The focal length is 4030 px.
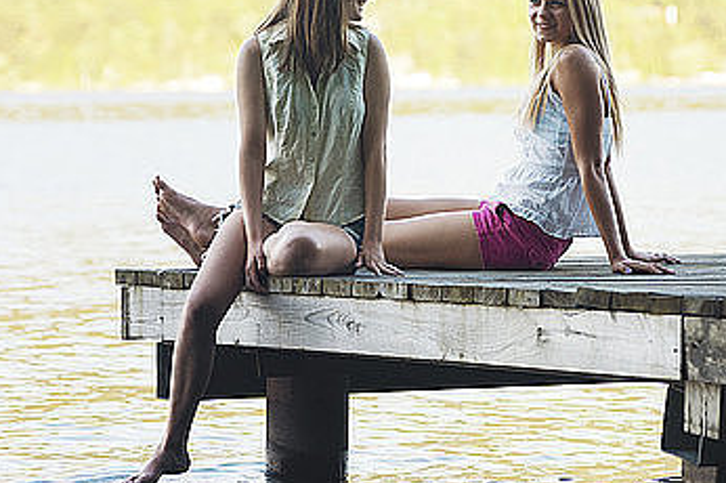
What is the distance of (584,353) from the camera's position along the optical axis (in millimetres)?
11948

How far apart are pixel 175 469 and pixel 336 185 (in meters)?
1.10

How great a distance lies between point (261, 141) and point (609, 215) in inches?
46.8

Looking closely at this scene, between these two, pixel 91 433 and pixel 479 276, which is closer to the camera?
pixel 479 276

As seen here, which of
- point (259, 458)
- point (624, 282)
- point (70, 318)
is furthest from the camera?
point (70, 318)

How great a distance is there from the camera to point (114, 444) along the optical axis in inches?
719

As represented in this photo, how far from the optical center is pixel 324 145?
1357 centimetres

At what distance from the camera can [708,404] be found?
11.6m

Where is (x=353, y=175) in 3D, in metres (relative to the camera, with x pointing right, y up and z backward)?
(-0.03, 0.22, -13.60)

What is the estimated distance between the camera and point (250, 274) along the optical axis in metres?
13.5

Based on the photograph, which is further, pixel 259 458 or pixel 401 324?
pixel 259 458

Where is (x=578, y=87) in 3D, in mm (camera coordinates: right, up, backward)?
(728, 522, -13605)

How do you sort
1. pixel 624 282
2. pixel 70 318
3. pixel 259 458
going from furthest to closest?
pixel 70 318
pixel 259 458
pixel 624 282

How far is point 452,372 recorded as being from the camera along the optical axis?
611 inches

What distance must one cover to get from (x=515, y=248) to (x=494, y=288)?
159cm

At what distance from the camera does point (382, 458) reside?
17186 millimetres

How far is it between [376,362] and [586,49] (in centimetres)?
223

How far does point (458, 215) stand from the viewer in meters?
14.1

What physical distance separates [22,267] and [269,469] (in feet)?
79.5

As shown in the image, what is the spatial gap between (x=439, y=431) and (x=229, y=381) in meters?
3.66

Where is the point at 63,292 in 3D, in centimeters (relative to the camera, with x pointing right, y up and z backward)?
(-254, -44, -3431)

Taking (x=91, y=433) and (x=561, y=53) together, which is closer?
(x=561, y=53)

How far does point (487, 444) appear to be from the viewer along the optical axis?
18.0m
